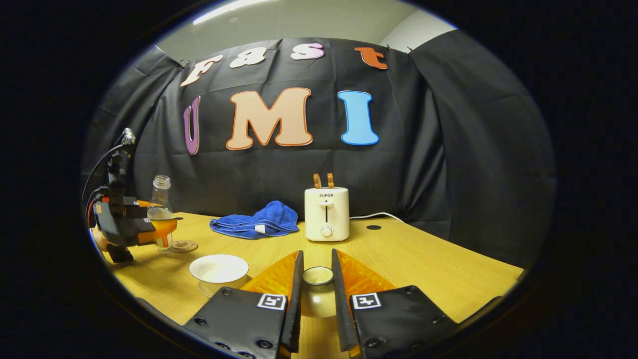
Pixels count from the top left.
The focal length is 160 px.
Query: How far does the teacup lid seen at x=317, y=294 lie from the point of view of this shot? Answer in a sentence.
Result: Looking through the camera, the teacup lid seen at x=317, y=294 is about 91 millimeters away.
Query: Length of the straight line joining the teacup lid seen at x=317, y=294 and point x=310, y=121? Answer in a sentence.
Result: The vector from the teacup lid seen at x=317, y=294 to point x=310, y=121 has a length of 698 millimeters.
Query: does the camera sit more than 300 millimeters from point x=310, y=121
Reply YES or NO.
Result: YES
